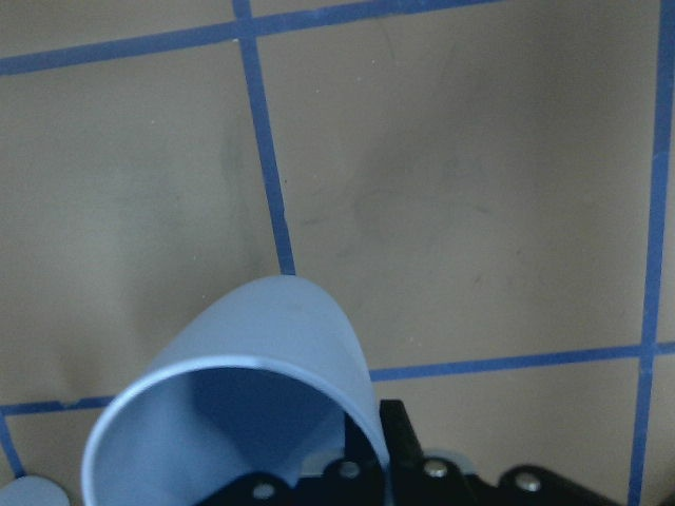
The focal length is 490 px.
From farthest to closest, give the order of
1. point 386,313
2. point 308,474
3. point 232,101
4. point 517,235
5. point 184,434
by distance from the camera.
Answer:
point 386,313 > point 517,235 > point 232,101 > point 184,434 > point 308,474

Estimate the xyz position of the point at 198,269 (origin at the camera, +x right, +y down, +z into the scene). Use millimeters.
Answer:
(-93, 10, 326)

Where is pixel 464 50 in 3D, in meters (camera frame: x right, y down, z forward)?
(0.071, -0.116, 0.277)

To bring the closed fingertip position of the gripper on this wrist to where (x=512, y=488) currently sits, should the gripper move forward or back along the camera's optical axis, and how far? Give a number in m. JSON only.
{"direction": "back", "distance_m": 0.056}

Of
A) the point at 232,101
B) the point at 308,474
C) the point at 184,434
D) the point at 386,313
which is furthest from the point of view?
the point at 386,313

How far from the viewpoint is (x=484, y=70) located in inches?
11.04

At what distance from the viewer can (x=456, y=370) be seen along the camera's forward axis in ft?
1.132

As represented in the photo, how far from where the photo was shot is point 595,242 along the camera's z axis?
0.312 metres

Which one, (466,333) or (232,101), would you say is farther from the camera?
(466,333)

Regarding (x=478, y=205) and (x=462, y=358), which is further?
(x=462, y=358)

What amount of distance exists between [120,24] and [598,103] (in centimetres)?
27.9

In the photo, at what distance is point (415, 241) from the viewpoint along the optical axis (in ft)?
1.034

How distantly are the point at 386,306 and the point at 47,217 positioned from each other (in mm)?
229

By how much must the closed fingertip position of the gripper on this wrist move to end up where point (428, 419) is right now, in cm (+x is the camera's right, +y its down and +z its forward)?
(5.4, 6.3, 19.9)

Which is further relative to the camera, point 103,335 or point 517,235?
point 103,335

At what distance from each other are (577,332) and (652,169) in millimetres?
115

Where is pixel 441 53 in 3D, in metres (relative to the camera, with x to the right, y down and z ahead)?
(0.058, -0.115, 0.278)

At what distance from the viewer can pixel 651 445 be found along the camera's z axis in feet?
1.185

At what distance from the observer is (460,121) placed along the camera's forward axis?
0.290m

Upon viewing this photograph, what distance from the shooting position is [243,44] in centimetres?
27.9

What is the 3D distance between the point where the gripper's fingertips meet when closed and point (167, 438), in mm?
76

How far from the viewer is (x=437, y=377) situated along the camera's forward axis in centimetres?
34.8

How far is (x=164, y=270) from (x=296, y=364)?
0.221 m

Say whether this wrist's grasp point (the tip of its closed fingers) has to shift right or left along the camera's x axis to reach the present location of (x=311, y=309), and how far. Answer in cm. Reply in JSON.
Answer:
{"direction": "left", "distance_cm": 2.4}

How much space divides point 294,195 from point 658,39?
0.741 ft

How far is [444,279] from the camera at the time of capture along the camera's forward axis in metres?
0.323

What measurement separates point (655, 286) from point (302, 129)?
25.0 centimetres
